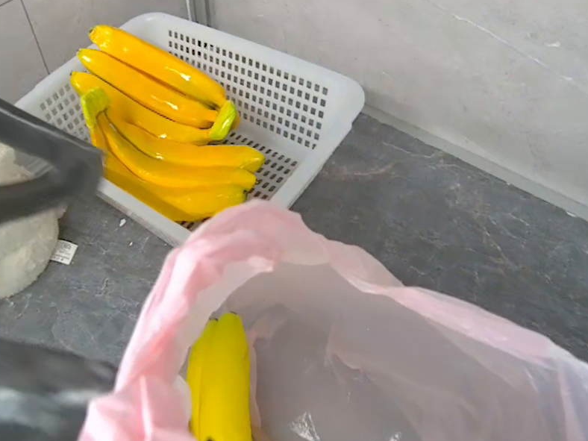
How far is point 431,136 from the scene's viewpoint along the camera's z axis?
2.156 feet

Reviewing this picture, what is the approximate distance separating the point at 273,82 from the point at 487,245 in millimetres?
285

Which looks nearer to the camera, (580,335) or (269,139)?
(580,335)

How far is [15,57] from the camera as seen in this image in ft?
1.919

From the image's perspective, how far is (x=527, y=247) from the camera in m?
0.562

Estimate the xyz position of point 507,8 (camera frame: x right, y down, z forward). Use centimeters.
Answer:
(20.7, -20.1, 54.1)

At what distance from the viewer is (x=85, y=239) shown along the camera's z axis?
21.63 inches

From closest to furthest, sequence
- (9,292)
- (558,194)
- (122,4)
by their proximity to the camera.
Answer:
(9,292) < (558,194) < (122,4)

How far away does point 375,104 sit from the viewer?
2.286 ft

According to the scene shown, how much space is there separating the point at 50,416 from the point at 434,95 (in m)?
0.634

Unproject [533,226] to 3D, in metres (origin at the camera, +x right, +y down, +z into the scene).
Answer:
(0.240, 0.003, 0.577)

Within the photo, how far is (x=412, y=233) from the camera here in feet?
1.866

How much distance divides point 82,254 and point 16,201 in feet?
1.390

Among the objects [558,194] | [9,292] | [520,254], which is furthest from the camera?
[558,194]

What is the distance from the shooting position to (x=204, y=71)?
0.646 meters

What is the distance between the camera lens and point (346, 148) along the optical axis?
0.643 metres

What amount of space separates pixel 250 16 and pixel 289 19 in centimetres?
8.1

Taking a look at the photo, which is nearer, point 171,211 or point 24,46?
point 171,211

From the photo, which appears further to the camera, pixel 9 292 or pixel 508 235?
pixel 508 235

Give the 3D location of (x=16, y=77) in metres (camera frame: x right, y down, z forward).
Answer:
(-0.368, -0.177, 0.600)

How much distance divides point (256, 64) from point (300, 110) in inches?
3.01

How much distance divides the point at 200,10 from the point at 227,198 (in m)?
0.429

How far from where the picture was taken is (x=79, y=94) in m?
0.556
